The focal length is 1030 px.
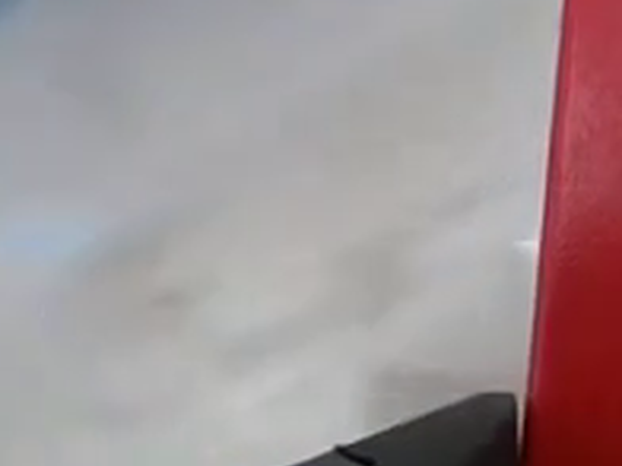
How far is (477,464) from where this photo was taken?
0.082 m

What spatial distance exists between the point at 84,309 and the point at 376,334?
54 millimetres

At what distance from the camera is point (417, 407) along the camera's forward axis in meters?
0.184

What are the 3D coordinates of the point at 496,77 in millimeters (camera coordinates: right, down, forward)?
(34, -28, 185)

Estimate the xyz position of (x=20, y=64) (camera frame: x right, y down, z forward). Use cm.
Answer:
(-5.3, -3.1, 21.3)

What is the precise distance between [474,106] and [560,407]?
97mm

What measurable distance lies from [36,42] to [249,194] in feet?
0.168

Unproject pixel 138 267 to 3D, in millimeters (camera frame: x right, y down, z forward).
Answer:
(-30, 7, 201)

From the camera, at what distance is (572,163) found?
0.334ft

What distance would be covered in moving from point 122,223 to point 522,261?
7.4 centimetres

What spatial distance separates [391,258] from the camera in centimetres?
18.8

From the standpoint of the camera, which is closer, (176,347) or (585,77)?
(585,77)

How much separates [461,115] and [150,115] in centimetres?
5.8

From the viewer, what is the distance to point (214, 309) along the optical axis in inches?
7.75

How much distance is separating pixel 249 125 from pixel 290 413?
0.175ft

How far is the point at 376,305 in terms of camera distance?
18.8 cm

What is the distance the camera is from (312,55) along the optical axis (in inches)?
7.71

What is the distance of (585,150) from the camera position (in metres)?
0.101

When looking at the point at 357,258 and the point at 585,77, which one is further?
the point at 357,258

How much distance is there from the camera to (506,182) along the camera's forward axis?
18.2 centimetres
